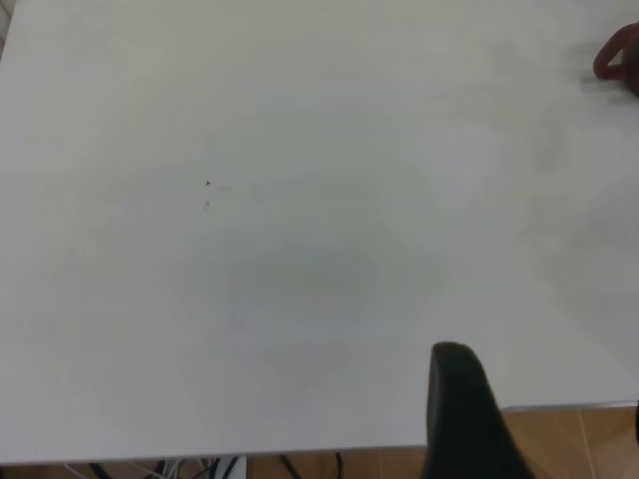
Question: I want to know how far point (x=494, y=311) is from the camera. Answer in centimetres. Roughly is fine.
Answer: 48

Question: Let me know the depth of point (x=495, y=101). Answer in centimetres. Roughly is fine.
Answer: 56

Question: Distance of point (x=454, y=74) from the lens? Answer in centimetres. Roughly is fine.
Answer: 58

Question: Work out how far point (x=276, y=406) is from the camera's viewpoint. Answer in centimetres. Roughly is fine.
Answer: 45

